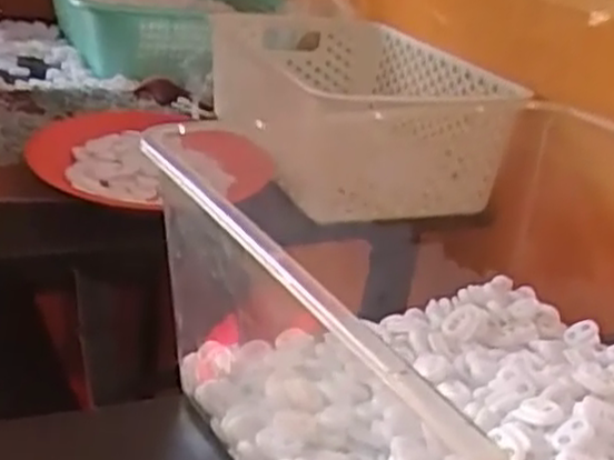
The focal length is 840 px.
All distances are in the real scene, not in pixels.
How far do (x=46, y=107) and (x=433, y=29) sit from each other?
18.50 inches

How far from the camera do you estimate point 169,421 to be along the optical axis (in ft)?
1.411

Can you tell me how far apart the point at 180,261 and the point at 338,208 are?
308 mm

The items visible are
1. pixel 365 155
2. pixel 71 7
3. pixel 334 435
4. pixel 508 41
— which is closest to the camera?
pixel 334 435

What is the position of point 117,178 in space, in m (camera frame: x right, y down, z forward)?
(-0.155, -0.042, 0.691)

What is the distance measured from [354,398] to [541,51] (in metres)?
0.761

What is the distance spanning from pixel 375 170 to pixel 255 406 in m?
0.315

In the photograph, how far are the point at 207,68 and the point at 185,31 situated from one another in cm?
6.6

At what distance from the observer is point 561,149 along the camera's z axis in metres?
0.579

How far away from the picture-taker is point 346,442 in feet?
1.361

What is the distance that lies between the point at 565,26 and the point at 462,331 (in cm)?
65.6

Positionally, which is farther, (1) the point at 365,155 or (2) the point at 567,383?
(1) the point at 365,155

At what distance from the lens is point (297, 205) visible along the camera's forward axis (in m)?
0.699

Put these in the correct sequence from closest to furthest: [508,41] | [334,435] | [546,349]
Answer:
[334,435]
[546,349]
[508,41]

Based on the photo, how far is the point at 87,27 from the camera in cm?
95.2

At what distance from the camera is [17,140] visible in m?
0.740

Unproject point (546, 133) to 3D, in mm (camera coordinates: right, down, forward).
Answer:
(162, -65, 568)

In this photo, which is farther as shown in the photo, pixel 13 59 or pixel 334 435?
pixel 13 59

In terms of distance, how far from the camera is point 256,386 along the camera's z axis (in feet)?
1.447

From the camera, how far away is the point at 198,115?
87.7cm

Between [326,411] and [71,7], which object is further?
[71,7]

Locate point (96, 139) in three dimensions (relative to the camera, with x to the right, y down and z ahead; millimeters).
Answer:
(-181, -78, 725)

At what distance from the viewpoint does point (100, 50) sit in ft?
3.260
